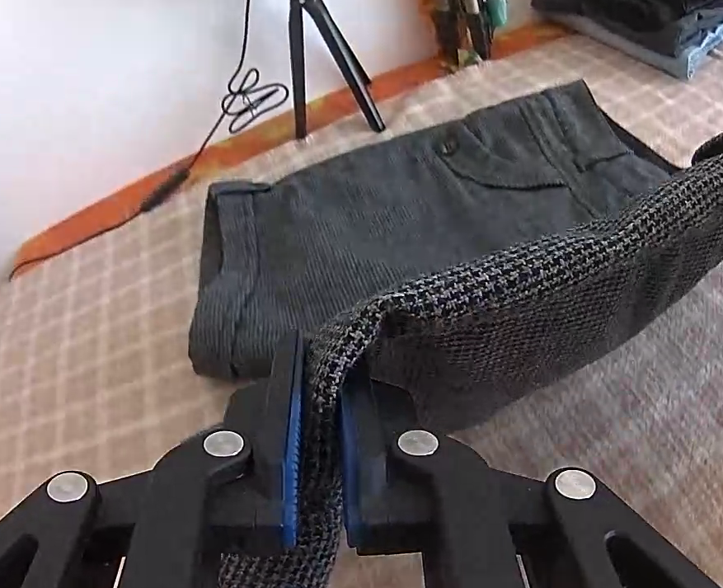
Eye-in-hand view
Prompt: What distance is the bed located at (701,407) from the camera at (centimetres)? Answer in JSON.
Response: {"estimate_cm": 25.3}

Prompt: Could you work out the distance between the pants located at (536,292) and the bed located at (701,407) (centimetres)? Answer in JSON.
Response: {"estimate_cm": 23.4}

Prompt: Could you check which is nearer to the camera, the pants located at (536,292) or the point at (405,443)? Answer in JSON.
Response: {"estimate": "point at (405,443)"}

